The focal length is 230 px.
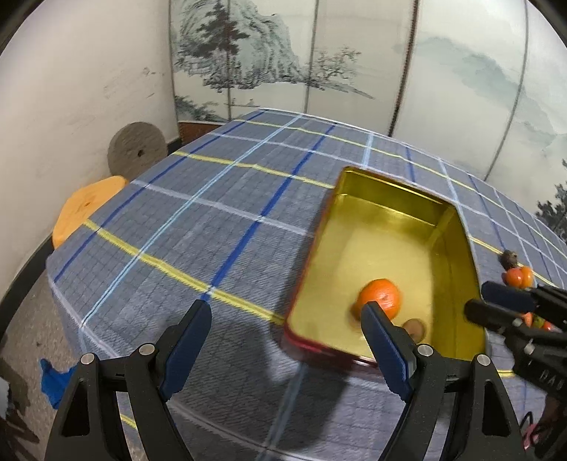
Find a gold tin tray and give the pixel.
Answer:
[391,205]

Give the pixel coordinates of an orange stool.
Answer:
(84, 209)

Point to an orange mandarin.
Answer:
(381, 297)

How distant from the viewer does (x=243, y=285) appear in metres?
0.207

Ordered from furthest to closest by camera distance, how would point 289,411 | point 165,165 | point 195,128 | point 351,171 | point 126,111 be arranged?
point 195,128 > point 126,111 > point 165,165 > point 351,171 > point 289,411

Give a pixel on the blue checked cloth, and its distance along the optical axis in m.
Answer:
(210, 212), 0.277 m

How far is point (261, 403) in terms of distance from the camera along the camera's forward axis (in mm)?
131

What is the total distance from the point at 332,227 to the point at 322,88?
97.9 centimetres

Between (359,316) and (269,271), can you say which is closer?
(359,316)

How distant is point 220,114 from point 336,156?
1.194 metres

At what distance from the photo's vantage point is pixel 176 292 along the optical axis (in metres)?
0.194

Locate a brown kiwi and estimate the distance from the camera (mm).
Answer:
[415, 328], 171 mm

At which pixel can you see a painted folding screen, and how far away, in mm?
[321, 57], 851 mm

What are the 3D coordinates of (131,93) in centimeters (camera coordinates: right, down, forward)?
(-99.3, -91.5, 104.6)

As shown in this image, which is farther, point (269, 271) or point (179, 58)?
point (179, 58)

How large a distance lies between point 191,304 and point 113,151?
4.603ft

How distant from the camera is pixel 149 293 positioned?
0.189 m

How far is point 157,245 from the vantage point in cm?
23.3

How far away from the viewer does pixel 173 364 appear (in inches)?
2.52

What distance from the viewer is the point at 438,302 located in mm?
198

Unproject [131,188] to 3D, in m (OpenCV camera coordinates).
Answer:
(-0.252, -0.073, 0.311)

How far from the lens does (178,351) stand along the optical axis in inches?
2.73

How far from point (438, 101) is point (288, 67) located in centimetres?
74.9
